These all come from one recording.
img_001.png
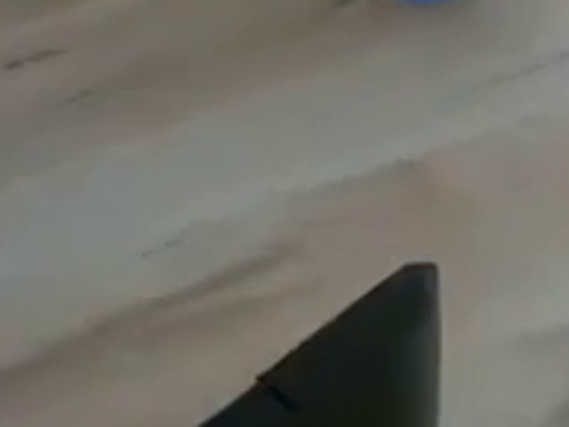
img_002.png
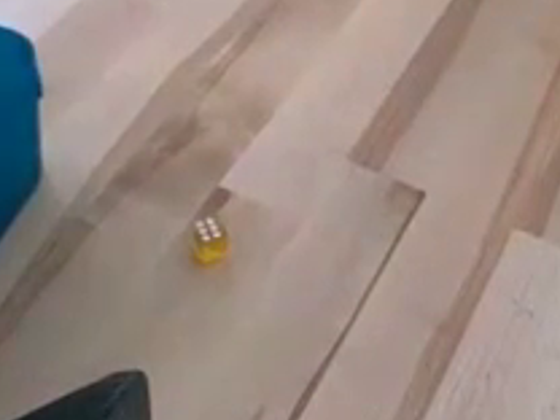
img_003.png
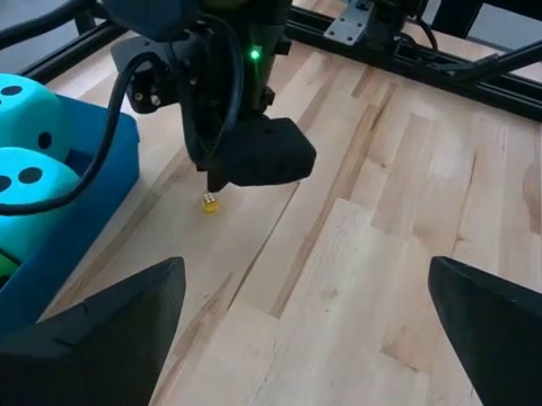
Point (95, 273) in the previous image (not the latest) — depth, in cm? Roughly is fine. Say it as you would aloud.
thirty-eight centimetres
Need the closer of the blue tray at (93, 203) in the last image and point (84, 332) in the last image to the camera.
point (84, 332) in the last image
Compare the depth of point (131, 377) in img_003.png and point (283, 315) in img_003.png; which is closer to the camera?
point (131, 377) in img_003.png
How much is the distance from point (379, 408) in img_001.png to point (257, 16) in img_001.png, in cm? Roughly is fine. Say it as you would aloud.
seven centimetres
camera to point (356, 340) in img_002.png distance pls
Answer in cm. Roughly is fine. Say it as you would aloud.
thirty-six centimetres
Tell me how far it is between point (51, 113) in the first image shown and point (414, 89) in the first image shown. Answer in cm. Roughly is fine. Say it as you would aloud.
five centimetres
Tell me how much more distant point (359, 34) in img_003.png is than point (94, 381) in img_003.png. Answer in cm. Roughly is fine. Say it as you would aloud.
fifty-one centimetres
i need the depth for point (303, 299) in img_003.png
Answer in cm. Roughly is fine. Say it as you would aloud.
thirty-three centimetres
